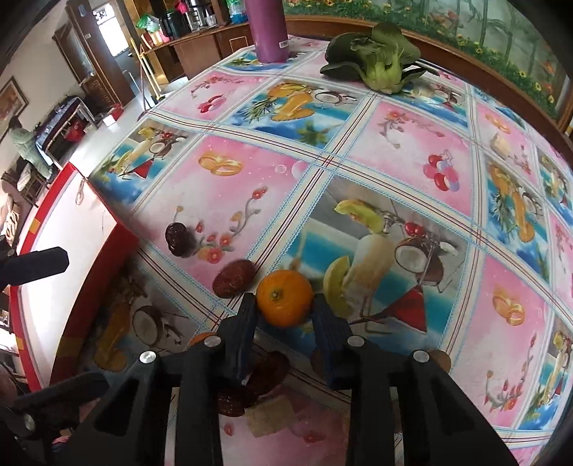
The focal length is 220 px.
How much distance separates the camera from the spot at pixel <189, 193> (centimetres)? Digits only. 18.1
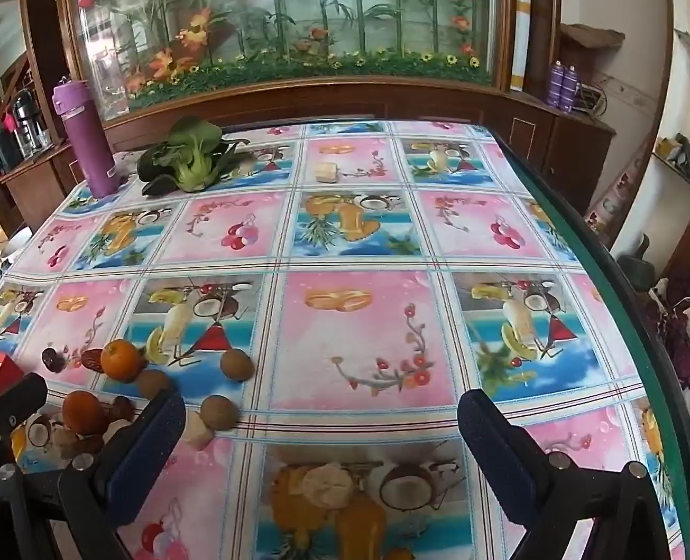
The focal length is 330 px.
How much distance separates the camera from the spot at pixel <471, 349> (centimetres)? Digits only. 22.8
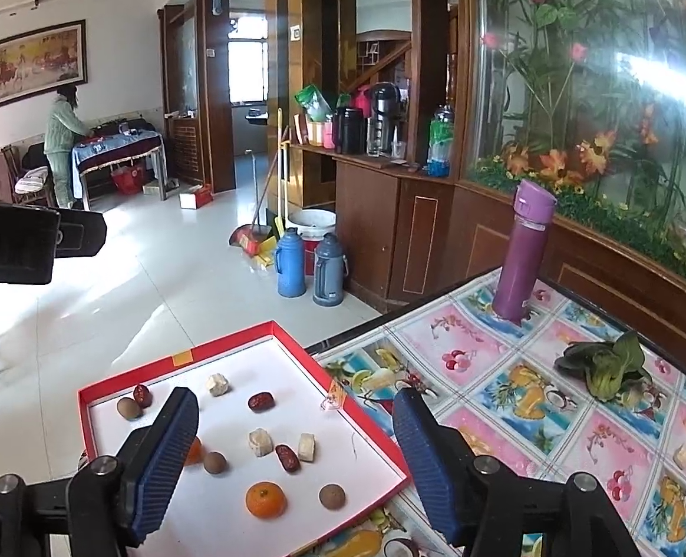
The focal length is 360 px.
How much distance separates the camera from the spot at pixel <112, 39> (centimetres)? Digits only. 333.2
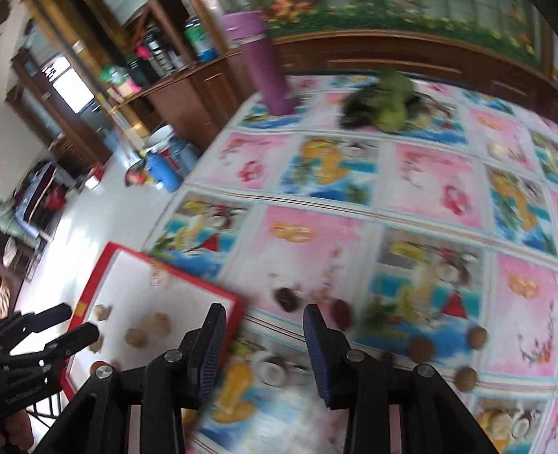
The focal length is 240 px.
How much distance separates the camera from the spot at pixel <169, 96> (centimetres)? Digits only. 126.0
